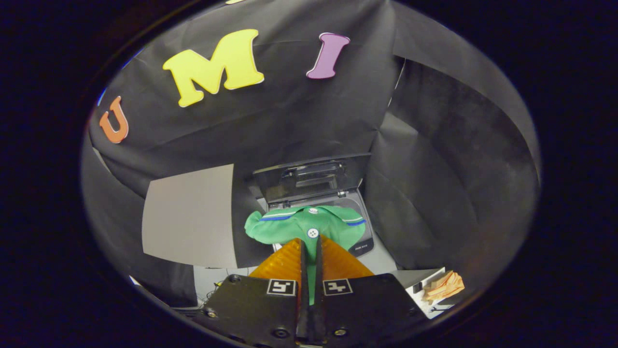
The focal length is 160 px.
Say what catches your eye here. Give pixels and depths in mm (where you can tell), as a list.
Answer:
- green shirt (309, 224)
- washing machine (364, 247): 504 mm

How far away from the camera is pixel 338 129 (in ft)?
2.758

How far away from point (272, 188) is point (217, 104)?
47.1cm

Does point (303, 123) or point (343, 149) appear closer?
point (303, 123)

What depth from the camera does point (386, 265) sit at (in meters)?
1.060

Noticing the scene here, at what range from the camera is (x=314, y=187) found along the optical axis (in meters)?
0.551

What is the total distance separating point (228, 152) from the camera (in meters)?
0.763

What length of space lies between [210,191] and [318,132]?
0.670 m

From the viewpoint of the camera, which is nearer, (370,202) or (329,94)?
(329,94)

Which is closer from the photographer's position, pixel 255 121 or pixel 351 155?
pixel 351 155

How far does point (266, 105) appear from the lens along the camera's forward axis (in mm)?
598

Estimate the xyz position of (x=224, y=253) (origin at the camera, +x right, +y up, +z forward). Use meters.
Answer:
(-0.195, -0.191, 0.257)

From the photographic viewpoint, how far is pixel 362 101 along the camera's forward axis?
665 millimetres

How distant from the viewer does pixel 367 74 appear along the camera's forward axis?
0.527 meters

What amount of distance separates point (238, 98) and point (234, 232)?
1.868 ft

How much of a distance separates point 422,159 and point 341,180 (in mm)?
445

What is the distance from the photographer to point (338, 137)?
2.929 feet

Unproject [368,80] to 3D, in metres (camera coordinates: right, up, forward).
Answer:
(0.258, 0.513, 0.558)
